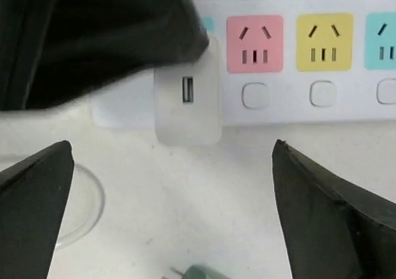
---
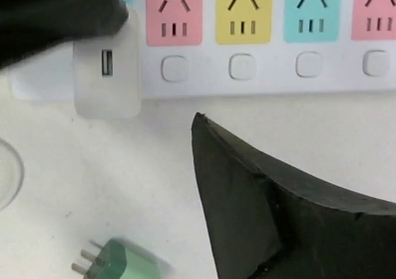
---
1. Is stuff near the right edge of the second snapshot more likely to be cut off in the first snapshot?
Yes
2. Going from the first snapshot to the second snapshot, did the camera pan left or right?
Right
